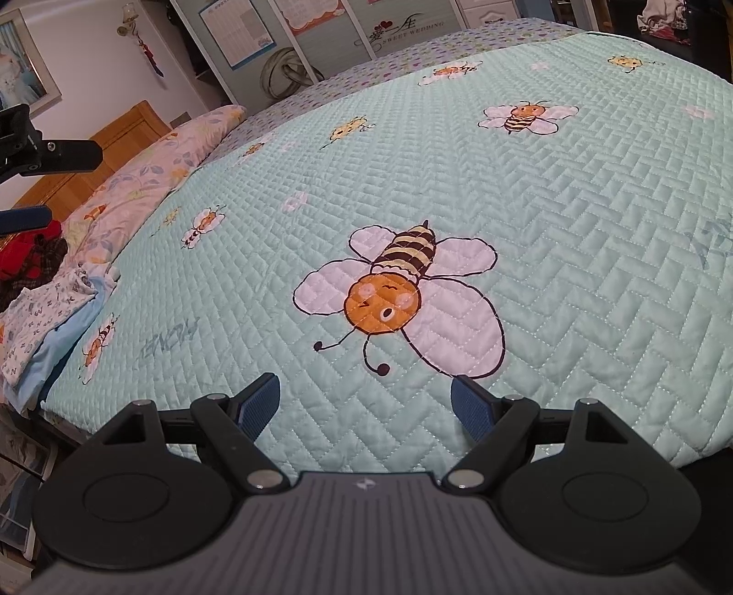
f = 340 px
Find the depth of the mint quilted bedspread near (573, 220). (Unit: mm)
approx. 226 millimetres
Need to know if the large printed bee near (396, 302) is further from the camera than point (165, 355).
no
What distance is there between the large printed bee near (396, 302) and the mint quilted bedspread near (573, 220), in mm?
approx. 153 millimetres
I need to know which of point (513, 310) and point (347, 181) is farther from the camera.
point (347, 181)
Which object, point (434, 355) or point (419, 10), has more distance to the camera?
point (419, 10)
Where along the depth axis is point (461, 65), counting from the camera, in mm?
approx. 682 millimetres
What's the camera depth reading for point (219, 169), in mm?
approx. 946 millimetres
